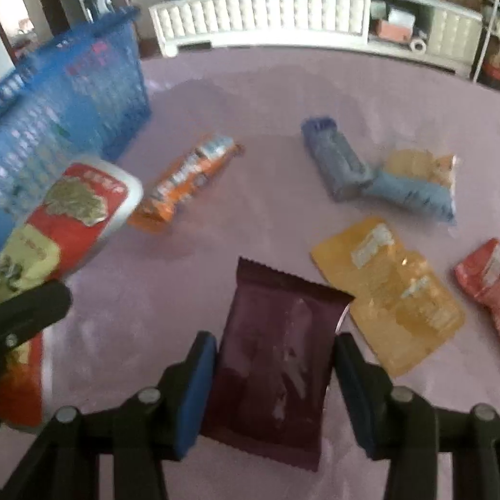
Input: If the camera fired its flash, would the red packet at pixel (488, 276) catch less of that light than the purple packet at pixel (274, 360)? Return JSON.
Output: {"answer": "yes"}
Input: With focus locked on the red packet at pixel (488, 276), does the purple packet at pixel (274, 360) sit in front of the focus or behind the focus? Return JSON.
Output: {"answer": "in front of the focus"}
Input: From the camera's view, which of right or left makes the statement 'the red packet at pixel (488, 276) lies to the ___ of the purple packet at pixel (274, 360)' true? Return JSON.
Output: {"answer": "right"}
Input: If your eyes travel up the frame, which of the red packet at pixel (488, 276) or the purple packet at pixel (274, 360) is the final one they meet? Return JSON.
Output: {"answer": "the red packet"}
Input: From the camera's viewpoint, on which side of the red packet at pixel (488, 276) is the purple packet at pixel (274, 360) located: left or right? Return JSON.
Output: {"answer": "left"}
